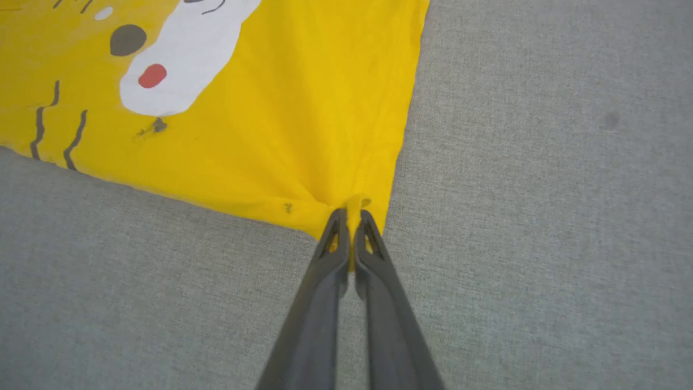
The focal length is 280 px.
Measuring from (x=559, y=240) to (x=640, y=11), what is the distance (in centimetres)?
19.8

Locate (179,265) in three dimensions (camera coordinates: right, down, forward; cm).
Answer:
(-9.3, 3.9, 15.4)

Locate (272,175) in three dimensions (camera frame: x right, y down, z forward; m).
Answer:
(-0.040, -0.010, 0.151)

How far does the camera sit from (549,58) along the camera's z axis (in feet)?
0.586

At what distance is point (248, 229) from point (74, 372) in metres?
0.131

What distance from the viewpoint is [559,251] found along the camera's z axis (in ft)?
0.473

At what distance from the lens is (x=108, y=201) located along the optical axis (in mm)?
168

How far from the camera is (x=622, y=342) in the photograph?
133mm

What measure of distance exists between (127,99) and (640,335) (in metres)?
0.328

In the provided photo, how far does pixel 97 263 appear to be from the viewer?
0.160 m

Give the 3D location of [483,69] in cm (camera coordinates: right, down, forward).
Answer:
(8.7, -8.0, 17.7)

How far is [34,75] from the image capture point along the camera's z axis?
7.80 inches

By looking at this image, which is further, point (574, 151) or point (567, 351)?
point (574, 151)

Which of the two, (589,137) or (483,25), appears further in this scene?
(483,25)

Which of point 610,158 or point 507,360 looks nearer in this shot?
point 507,360

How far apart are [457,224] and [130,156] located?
199mm

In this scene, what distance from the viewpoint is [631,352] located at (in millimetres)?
132

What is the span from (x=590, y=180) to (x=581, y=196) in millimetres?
11

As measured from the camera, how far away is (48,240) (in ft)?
0.548

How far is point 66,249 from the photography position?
0.164m

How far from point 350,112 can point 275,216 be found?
0.071m
